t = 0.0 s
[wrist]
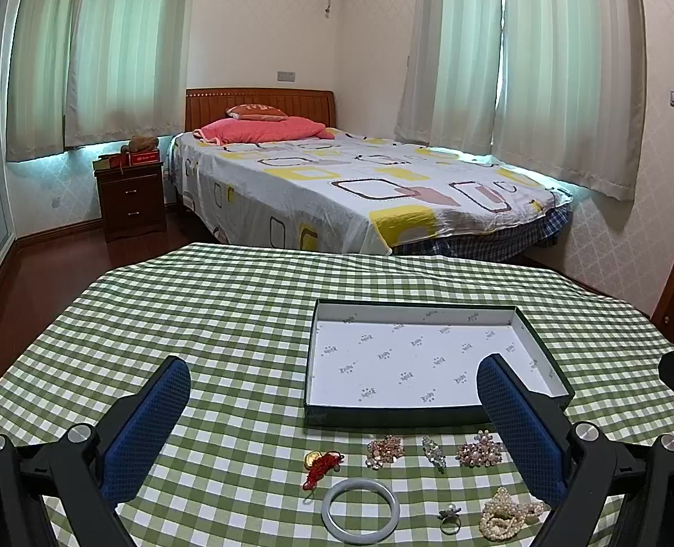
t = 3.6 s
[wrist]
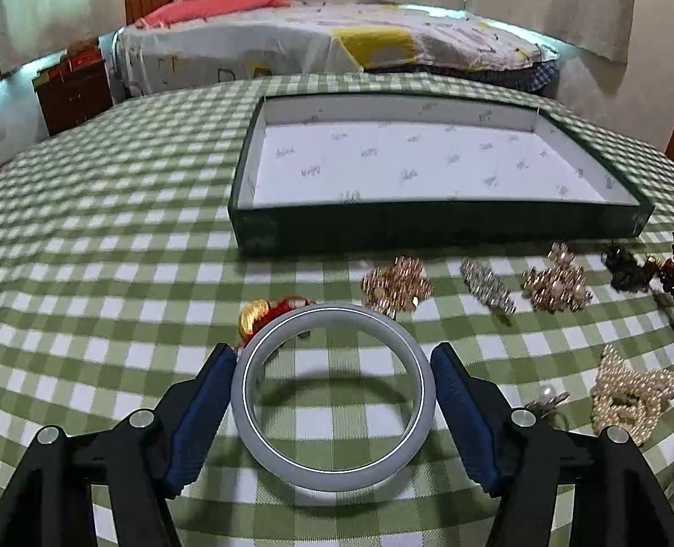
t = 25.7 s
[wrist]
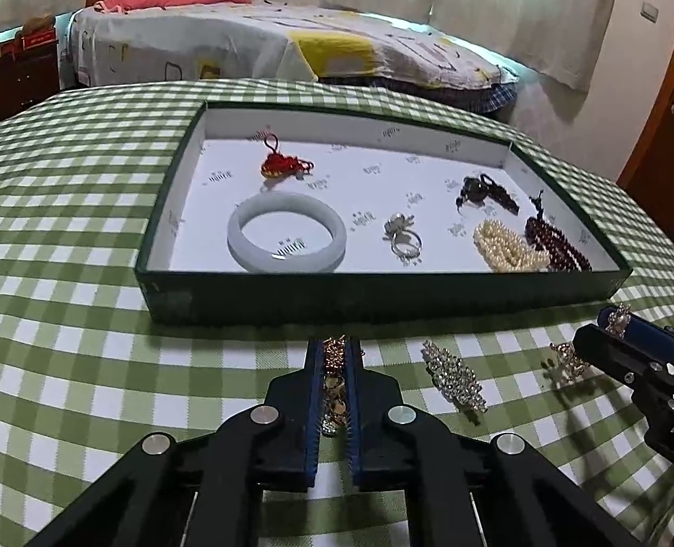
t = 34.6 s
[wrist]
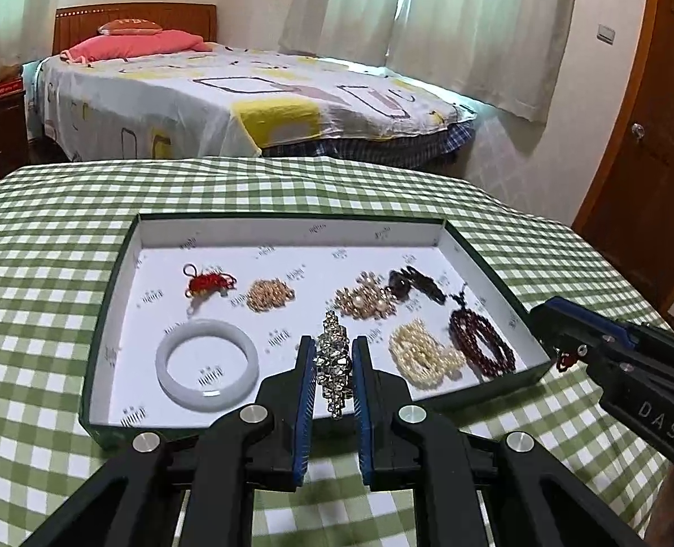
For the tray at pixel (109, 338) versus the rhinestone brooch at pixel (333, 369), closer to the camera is the rhinestone brooch.
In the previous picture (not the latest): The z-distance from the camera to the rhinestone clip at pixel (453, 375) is 15.0 centimetres.
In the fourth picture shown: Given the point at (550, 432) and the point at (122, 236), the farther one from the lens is the point at (122, 236).
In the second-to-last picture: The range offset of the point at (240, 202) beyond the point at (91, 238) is 4.7 centimetres.
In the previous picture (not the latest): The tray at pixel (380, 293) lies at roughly 15.3 centimetres from the camera.
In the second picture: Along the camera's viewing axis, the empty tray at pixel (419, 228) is 19.6 centimetres out.
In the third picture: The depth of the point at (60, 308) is 13.7 centimetres.
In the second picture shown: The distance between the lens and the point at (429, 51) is 68.5 centimetres.
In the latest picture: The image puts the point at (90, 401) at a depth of 14.4 centimetres.
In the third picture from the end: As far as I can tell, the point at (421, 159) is 28.8 centimetres from the camera.
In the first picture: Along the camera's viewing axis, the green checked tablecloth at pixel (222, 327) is 49.6 centimetres out.
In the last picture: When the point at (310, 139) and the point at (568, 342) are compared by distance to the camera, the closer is the point at (568, 342).
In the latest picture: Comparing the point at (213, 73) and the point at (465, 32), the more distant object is the point at (465, 32).
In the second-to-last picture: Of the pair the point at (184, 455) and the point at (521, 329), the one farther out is the point at (521, 329).
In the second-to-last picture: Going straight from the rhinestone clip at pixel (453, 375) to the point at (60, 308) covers 19.8 centimetres.
